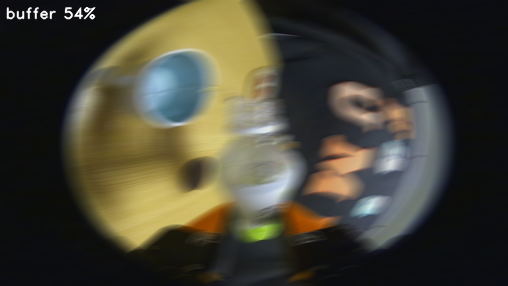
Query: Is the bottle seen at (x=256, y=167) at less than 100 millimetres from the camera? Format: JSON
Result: {"answer": true}
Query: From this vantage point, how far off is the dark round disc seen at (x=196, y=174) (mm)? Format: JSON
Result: {"answer_mm": 336}
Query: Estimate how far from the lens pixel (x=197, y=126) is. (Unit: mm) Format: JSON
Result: {"answer_mm": 292}
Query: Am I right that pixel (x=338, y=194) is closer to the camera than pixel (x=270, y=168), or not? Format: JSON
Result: {"answer": false}
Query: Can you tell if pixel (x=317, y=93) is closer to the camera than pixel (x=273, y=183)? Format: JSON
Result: {"answer": false}
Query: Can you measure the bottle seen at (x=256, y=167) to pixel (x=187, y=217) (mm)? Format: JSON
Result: {"answer_mm": 413}
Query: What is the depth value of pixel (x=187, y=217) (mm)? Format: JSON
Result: {"answer_mm": 322}
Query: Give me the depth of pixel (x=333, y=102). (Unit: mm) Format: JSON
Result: {"answer_mm": 569}
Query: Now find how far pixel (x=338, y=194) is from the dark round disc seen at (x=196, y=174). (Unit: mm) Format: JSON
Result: {"answer_mm": 691}
